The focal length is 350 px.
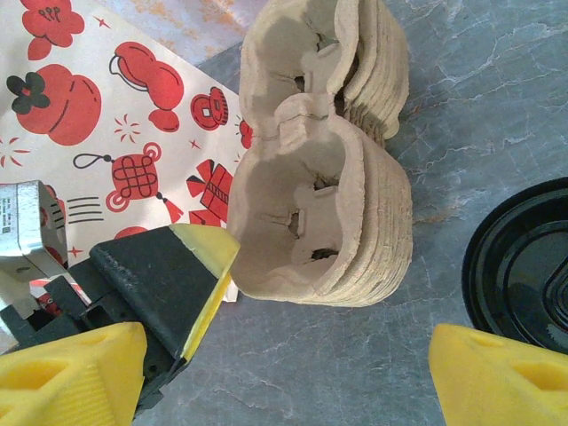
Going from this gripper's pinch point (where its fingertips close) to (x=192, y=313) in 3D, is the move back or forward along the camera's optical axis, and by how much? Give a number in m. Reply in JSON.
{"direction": "forward", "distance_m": 0.054}

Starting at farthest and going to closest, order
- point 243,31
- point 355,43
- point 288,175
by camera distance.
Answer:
1. point 243,31
2. point 288,175
3. point 355,43

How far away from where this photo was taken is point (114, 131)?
0.856 ft

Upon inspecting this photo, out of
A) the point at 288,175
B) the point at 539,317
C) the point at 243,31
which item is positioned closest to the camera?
the point at 539,317

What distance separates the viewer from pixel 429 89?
0.872 feet

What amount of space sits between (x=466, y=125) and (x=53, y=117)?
284mm

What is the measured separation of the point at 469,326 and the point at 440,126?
0.454ft

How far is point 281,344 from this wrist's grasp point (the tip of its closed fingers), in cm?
21.7

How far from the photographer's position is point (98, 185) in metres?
0.25

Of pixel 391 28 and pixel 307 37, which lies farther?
pixel 307 37

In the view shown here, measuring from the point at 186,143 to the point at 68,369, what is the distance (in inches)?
10.26

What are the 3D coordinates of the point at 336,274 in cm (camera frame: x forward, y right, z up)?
(16.8, 2.4, -3.1)

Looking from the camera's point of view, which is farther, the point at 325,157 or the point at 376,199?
the point at 325,157

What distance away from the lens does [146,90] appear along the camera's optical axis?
0.28 meters

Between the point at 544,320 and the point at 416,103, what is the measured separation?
7.08 inches

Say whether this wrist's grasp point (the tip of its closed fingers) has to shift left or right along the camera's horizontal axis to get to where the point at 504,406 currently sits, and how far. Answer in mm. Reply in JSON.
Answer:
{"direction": "right", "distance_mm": 40}

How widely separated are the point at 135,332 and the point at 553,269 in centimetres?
16.8

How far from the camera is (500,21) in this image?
0.24 metres

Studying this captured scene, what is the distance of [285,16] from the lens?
25.5 cm

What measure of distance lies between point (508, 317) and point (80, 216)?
0.860ft

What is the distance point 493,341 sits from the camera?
79 mm

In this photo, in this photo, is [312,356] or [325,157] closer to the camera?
[325,157]

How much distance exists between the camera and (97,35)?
0.26 meters

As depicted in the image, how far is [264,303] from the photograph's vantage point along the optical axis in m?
0.32

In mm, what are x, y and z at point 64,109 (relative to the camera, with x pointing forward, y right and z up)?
(239, -155, 70)

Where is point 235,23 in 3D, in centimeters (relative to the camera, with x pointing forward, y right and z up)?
(47.3, -7.1, 25.6)

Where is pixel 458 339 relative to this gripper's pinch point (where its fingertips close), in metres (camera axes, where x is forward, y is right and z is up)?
(-0.014, 0.039, 0.005)
